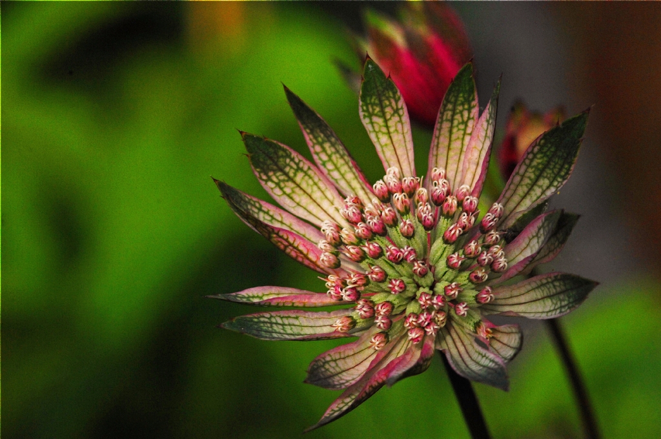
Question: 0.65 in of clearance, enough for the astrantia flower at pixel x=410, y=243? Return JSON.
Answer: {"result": false}

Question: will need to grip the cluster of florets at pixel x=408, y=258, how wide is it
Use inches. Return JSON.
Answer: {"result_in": 0.6}

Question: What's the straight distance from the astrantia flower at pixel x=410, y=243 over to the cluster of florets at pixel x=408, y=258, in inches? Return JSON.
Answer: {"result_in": 0.1}

